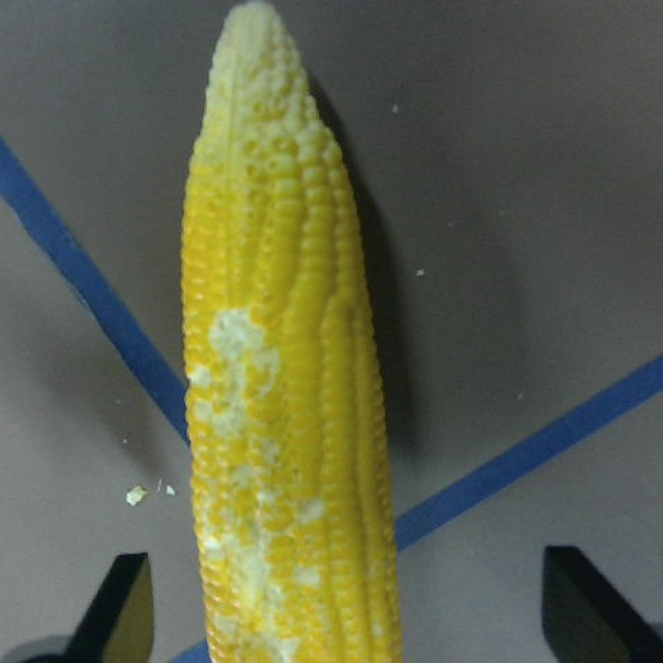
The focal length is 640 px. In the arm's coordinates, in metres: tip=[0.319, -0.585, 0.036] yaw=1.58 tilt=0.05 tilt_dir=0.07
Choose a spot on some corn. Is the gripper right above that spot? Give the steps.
Corn: at (290, 484)
Going straight down, the gripper lands at: (342, 563)
Gap right in the picture ≈ -0.013 m
Gap up in the picture ≈ 0.027 m
Picture right, in the arm's axes = (cos(yaw), sin(yaw)) = (cos(1.58), sin(1.58)) = (-0.009, 1.000)
Picture up, in the arm's axes = (-sin(yaw), cos(yaw)) = (-1.000, -0.009)
Move = gap right × picture right + gap up × picture up = -0.013 × (-0.009, 1.000) + 0.027 × (-1.000, -0.009) = (-0.027, -0.013) m
Goal = tip + move = (0.319, -0.585) + (-0.027, -0.013) = (0.292, -0.598) m
Length of the move = √((-0.027)² + (-0.013)²) = 0.030 m
Lined up (within 0.02 m)? 0.030 ≥ 0.02, so no
